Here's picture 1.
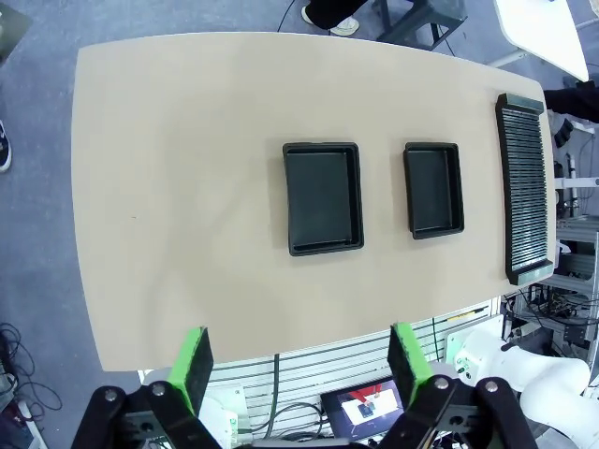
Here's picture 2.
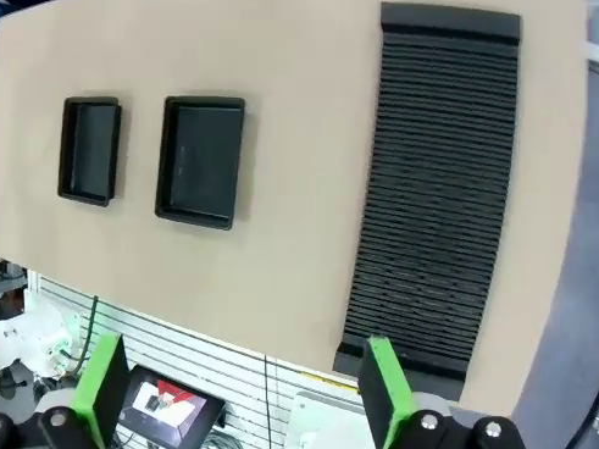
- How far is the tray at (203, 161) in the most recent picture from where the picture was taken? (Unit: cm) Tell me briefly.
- 67 centimeters from the camera.
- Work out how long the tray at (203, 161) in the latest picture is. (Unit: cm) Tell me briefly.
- Roughly 19 centimeters at its longest.
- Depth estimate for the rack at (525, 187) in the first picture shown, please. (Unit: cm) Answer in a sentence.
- The depth is 73 centimeters.
